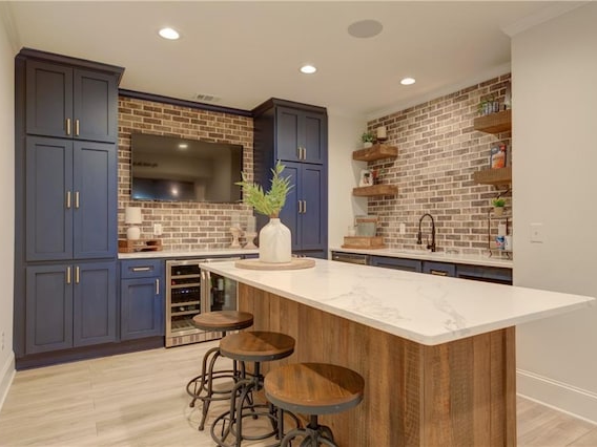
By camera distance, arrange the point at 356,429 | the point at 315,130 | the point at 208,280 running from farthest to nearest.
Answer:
the point at 315,130, the point at 208,280, the point at 356,429

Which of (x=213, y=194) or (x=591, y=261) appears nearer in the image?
(x=591, y=261)

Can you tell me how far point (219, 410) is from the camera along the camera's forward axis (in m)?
2.56

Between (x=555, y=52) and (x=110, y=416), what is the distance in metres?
3.81

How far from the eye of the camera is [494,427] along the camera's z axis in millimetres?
1591

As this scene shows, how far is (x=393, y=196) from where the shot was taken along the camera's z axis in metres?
4.86

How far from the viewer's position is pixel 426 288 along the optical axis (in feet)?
5.86

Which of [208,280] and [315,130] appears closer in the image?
[208,280]

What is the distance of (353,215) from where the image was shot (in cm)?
519

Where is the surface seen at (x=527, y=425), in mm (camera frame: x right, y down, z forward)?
(1405, 1242, 2331)

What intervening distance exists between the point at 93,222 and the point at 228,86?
6.36 feet

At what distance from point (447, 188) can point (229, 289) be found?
264 cm

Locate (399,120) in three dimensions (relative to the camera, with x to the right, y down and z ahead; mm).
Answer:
(1266, -1292, 4761)

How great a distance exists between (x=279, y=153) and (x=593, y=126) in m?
3.03

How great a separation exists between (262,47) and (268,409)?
9.12 ft

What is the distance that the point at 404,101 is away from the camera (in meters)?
4.61

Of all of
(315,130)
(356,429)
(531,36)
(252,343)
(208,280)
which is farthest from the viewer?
(315,130)

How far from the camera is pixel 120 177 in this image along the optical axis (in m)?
4.25

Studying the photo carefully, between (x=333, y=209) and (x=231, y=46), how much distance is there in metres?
2.46

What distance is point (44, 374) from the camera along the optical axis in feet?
10.5

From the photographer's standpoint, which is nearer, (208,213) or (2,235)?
(2,235)

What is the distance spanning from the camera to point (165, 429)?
7.57 ft

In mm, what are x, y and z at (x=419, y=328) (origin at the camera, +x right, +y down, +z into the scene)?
(349, 303, 1096)
